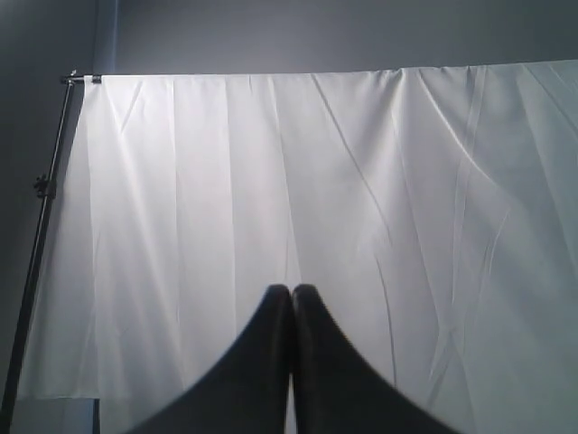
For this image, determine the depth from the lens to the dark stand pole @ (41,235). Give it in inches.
34.8

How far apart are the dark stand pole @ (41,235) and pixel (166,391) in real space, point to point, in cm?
39.0

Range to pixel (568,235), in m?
0.887

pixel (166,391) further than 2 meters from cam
No

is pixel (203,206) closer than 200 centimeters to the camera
Yes

